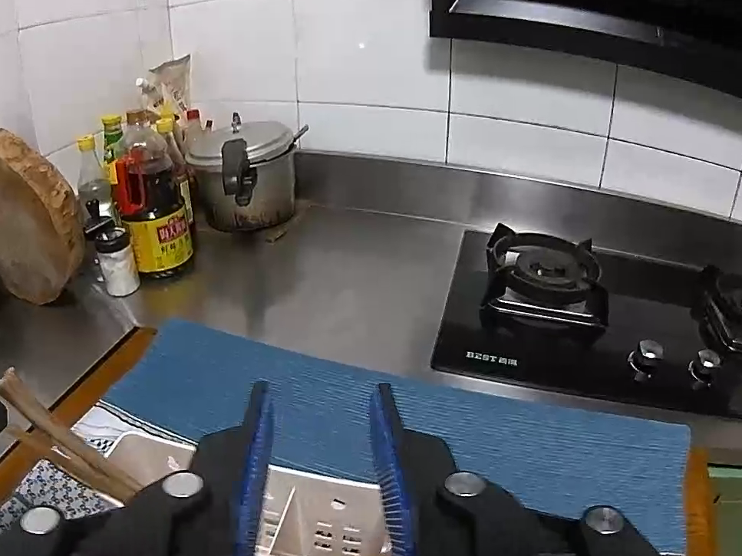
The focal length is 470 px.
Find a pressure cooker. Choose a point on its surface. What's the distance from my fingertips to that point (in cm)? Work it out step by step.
Where the fingertips would meet: pixel (319, 409), depth ≈ 12.9 cm
Pressure cooker: pixel (242, 166), depth ≈ 77.6 cm
Forward = object depth - fingertip depth = 77.6 - 12.9 = 64.7 cm
Right of the fingertips ≈ -12.4 cm
Down from the fingertips ≈ -22.6 cm
Total distance = sqrt(forward^2 + right^2 + down^2) = sqrt(64.7^2 + (-12.4)^2 + (-22.6)^2) = 69.6 cm
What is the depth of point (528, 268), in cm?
70.2
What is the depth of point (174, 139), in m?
0.840
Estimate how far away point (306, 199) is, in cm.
106.9
